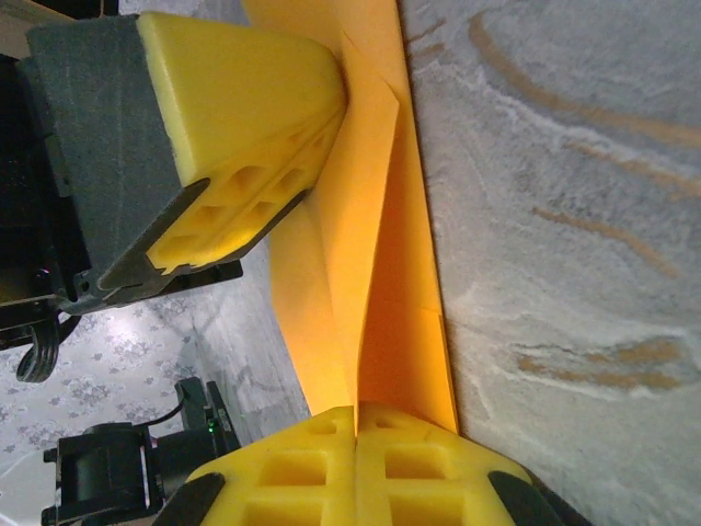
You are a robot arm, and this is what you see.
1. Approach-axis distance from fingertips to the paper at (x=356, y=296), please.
1.5 centimeters
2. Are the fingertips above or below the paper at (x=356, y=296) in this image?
below
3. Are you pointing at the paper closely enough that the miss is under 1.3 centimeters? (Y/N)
N
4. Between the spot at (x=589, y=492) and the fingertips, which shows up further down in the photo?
the spot at (x=589, y=492)
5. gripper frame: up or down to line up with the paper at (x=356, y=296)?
up
